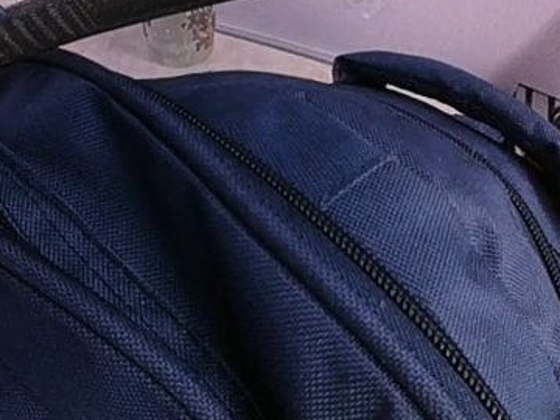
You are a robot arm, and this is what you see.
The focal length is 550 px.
What's the spatial distance between the spot at column 470, row 386 and the spot at column 268, row 352 (inches)?
Around 1.6 inches.
In this picture, how far from the camera is the spot at column 268, row 352 (inches)?
Looks like 4.0 inches.
What is the distance between the camera and the spot at column 500, row 77 (inches)?
The depth is 24.0 inches.
Distance of the spot at column 470, row 386 from camera < 1.8 inches?
No
What's the z-distance of the spot at column 11, row 16 from the camera (inches)?
It's 3.7 inches away.
The spot at column 161, row 199 closer than 9 inches to the lens?
Yes
